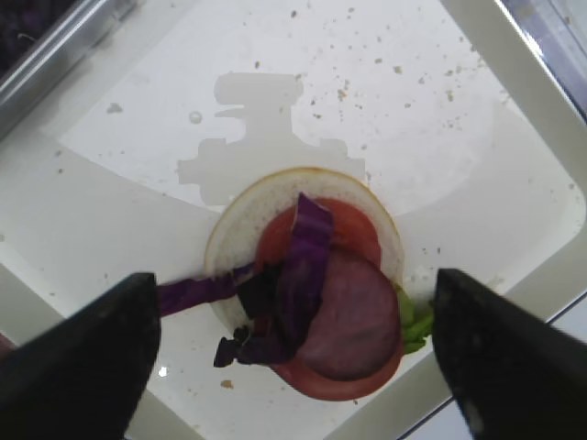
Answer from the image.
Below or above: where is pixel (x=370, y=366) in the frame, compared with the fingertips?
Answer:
below
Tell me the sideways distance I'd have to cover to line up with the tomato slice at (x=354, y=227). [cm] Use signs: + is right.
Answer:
+2.6
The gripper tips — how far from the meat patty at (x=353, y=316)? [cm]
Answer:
7.8
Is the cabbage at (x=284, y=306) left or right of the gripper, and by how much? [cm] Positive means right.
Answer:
-0.4
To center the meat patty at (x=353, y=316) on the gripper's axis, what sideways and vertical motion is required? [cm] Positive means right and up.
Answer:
+2.5, -4.7
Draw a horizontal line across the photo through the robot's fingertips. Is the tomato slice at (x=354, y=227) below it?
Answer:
no
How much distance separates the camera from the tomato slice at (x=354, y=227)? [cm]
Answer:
19.9
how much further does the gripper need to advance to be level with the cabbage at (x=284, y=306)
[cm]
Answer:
5.0
